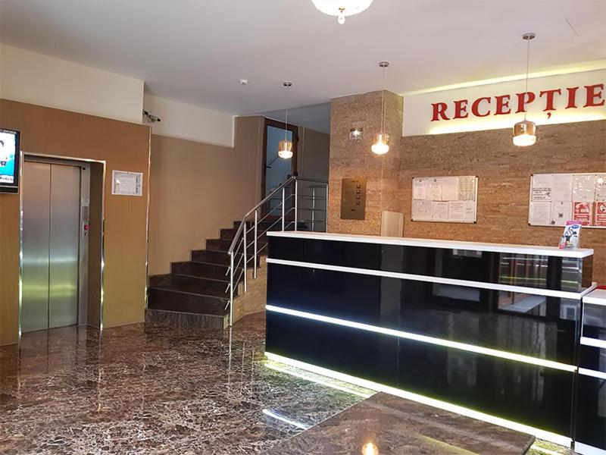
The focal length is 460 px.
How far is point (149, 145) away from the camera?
6.36 m

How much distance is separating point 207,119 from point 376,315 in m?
5.35

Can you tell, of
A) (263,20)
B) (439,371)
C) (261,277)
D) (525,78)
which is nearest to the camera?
(439,371)

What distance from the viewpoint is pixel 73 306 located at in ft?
20.1

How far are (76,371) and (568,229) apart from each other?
174 inches

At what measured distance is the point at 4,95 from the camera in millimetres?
5109

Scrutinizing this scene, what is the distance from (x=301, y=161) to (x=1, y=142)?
611cm

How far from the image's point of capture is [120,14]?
421cm

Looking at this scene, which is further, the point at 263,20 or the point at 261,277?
the point at 261,277

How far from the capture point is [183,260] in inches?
306

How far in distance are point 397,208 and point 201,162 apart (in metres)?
3.49

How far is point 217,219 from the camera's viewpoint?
8359 mm

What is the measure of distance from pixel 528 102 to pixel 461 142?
3.02 feet

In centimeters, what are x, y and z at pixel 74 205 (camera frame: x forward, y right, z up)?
(606, -304, 30)

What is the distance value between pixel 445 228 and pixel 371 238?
268 centimetres

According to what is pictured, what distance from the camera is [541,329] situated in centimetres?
314

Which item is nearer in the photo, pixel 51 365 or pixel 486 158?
pixel 51 365

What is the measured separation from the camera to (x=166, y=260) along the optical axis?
749 centimetres

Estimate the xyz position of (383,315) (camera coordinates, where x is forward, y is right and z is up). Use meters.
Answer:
(3.92, 0.69, -0.75)

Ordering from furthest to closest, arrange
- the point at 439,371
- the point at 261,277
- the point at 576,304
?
the point at 261,277, the point at 439,371, the point at 576,304

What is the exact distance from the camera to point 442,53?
4.98 metres

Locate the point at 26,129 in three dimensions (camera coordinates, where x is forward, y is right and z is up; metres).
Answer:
(5.17, -3.13, 1.11)
